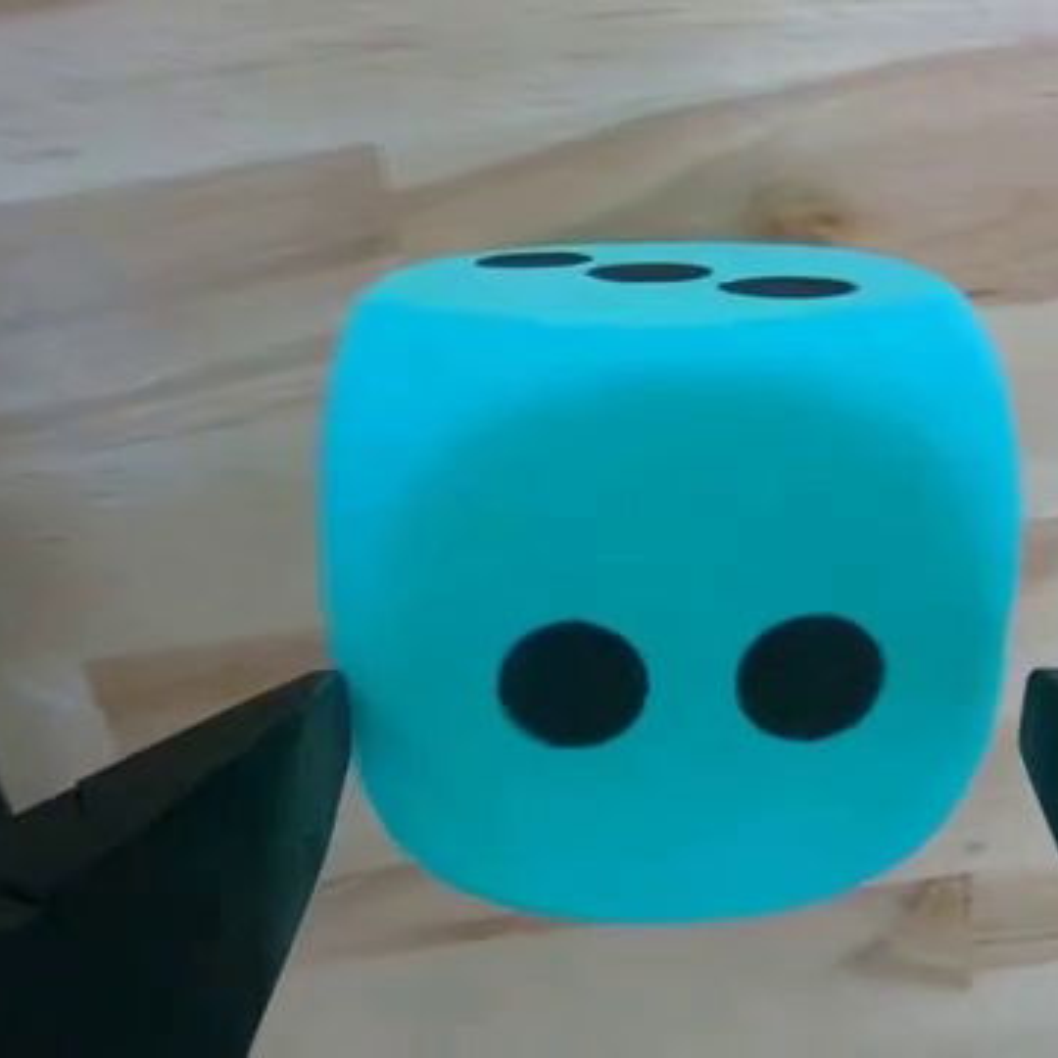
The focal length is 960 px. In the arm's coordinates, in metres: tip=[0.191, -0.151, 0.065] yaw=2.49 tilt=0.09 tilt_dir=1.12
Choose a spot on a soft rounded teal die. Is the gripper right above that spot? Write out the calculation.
Soft rounded teal die: pixel (668, 574)
Spot straight below the gripper: (693, 702)
Offset right in the picture ≈ -0.004 m
Offset up in the picture ≈ 0.021 m
Picture right, in the arm's axes = (cos(yaw), sin(yaw)) = (cos(2.49), sin(2.49)) = (-0.795, 0.606)
Picture up, in the arm's axes = (-sin(yaw), cos(yaw)) = (-0.606, -0.795)
Move = offset right × picture right + offset up × picture up = -0.004 × (-0.795, 0.606) + 0.021 × (-0.606, -0.795) = (-0.010, -0.019) m
Goal = tip + move = (0.191, -0.151) + (-0.010, -0.019) = (0.181, -0.170) m
Length of the move = √((-0.010)² + (-0.019)²) = 0.021 m
Lined up (within 0.02 m)? 0.021 ≥ 0.02, so no
